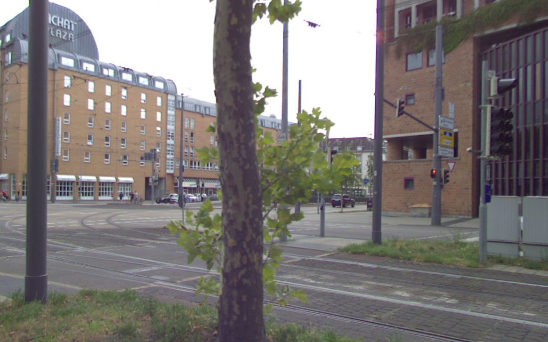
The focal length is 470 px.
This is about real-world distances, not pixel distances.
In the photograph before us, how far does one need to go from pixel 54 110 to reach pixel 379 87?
48.7 meters

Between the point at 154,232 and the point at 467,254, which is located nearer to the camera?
the point at 467,254

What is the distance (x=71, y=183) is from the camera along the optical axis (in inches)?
2740

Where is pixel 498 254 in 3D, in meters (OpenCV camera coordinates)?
(5.34, 1.97, 12.15)

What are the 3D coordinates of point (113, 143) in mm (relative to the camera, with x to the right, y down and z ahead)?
(-26930, -4505, 76117)

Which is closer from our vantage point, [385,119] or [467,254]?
[467,254]

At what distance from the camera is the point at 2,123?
6597cm

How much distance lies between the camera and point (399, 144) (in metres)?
42.0

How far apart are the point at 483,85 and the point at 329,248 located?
562 cm

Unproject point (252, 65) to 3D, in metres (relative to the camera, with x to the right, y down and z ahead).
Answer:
(-0.16, -0.72, 3.32)

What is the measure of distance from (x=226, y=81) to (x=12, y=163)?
2758 inches

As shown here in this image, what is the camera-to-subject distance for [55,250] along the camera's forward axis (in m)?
11.7

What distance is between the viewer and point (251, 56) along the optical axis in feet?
10.8

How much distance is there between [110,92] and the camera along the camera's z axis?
2988 inches

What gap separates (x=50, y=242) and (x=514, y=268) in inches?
485

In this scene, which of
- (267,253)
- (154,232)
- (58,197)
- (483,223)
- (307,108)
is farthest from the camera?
(58,197)

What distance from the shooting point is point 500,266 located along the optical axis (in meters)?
11.2

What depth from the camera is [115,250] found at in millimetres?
12100

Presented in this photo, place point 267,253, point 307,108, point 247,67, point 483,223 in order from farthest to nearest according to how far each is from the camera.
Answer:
point 267,253
point 483,223
point 307,108
point 247,67

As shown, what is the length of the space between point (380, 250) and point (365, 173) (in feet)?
147

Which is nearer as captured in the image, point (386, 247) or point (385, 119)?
point (386, 247)

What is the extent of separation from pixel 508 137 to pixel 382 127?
30.4m

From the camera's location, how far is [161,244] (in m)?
13.9
